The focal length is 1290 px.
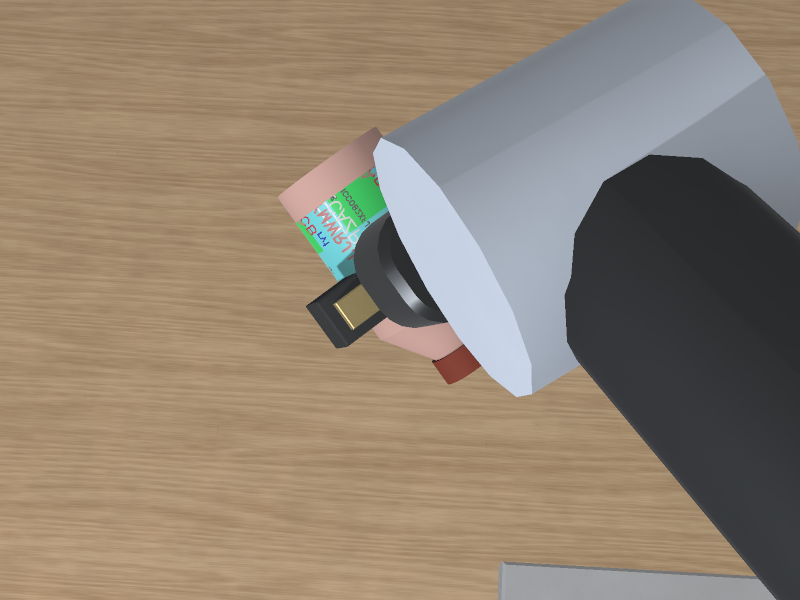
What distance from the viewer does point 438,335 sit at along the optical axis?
23.61 inches

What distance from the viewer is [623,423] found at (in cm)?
159.1

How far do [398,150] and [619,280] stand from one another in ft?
0.246

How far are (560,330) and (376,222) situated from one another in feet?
0.643

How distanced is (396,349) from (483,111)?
1.263 metres

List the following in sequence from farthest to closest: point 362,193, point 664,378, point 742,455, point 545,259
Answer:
point 362,193 > point 545,259 > point 664,378 > point 742,455

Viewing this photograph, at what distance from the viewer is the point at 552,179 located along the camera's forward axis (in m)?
0.345

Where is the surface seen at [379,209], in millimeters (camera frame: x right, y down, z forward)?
(-9, -41, 586)

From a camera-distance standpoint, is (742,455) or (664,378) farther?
(664,378)

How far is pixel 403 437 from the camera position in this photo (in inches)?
62.24

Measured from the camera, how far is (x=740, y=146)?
35.5cm

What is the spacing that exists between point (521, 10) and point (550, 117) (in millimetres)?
1467

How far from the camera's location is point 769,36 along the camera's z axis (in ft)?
5.788

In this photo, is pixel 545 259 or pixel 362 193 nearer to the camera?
pixel 545 259

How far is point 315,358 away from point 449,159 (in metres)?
1.272

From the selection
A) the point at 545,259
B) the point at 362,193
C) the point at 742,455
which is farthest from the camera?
the point at 362,193

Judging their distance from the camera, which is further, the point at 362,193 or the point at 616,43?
the point at 362,193

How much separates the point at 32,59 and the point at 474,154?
1.508m

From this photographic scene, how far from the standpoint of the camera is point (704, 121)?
0.351 meters

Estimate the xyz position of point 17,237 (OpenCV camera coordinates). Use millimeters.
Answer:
(-493, -81, 1656)

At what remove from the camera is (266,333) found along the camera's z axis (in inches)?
63.79

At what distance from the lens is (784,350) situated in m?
0.298

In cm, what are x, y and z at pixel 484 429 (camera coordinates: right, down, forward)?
(10.4, 16.0, 158.6)
